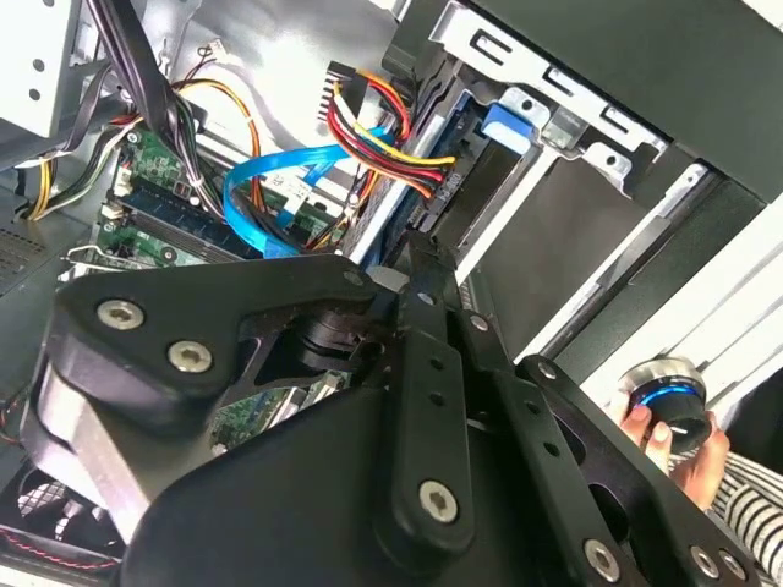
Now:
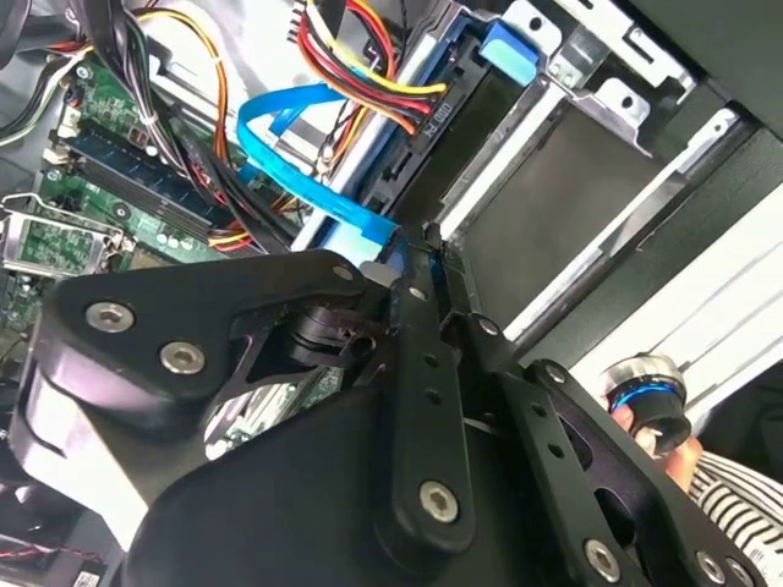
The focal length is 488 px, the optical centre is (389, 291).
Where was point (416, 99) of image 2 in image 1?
[430, 169]
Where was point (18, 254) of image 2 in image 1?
hidden
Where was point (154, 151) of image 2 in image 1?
[197, 200]
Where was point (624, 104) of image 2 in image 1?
[609, 162]
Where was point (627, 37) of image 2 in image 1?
[603, 114]
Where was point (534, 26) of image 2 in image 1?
[525, 106]
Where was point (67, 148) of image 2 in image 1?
[121, 204]
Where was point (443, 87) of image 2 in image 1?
[453, 159]
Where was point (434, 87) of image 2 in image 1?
[445, 159]
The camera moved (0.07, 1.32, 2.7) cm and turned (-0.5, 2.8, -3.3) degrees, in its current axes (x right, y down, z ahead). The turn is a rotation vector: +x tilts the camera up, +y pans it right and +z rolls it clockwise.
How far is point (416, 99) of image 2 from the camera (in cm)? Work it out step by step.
In image 1: (430, 169)
Lens distortion: small
Without the rotation = (430, 169) rotated by (0.5, -2.8, 3.3) degrees = (413, 167)
Disparity in y = 167 - 99 = 68 px
Pixels from centre = 167 - 291 = -124 px
Depth = (focal length · move down - pixels from centre · move ahead) / disparity = (488 · 1.32 - (-124) · 2.7) / 68 = (644.16 - (-334.8)) / 68 = 978.96 / 68 = 14.4 cm
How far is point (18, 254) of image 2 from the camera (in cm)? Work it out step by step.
In image 1: hidden, so can't triangulate
Depth ≈ 32.0 cm
